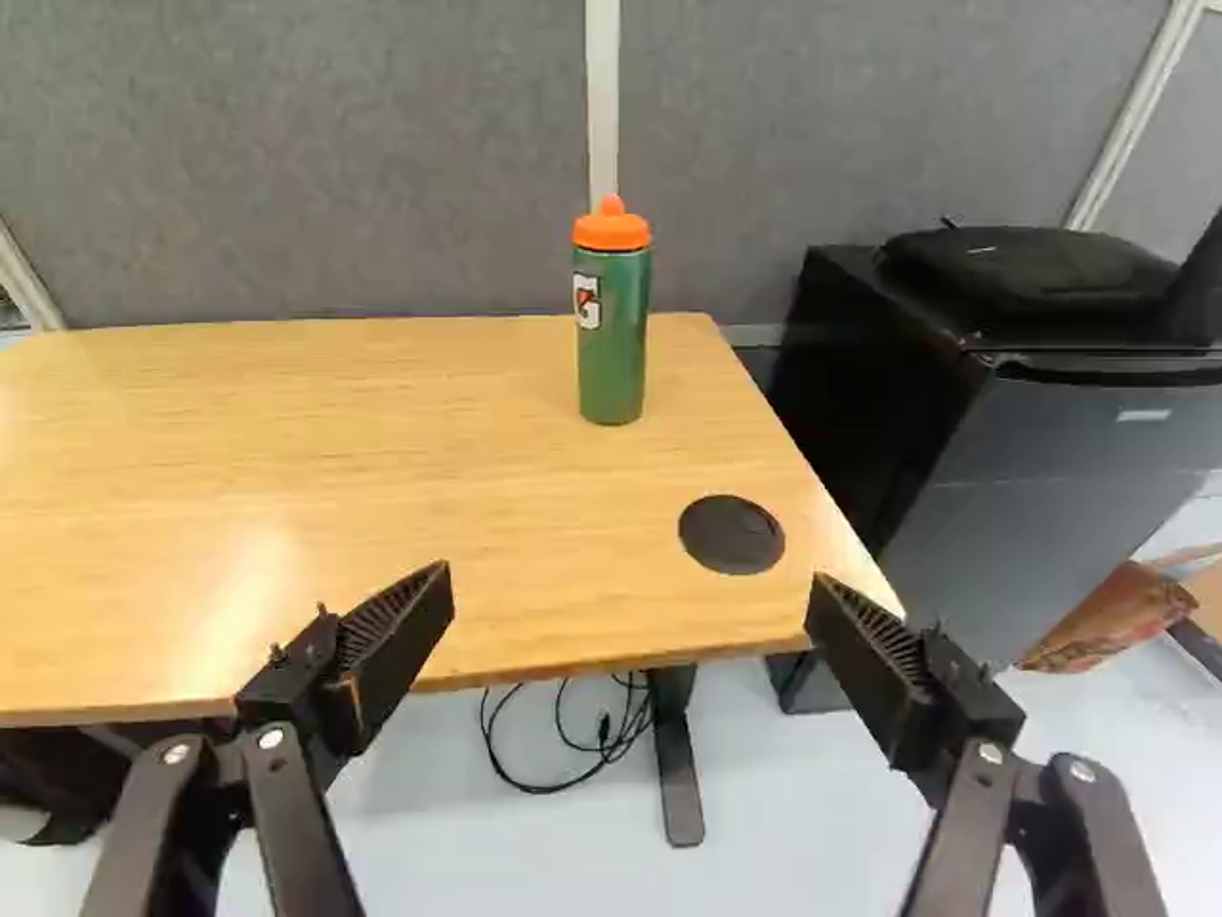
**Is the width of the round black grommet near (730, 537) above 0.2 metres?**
no

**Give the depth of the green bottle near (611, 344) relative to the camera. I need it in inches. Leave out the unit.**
18.3

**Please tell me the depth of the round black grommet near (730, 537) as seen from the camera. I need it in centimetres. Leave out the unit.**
41.2

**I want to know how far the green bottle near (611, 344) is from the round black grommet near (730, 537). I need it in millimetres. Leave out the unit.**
226

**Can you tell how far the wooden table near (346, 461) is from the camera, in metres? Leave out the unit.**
0.469

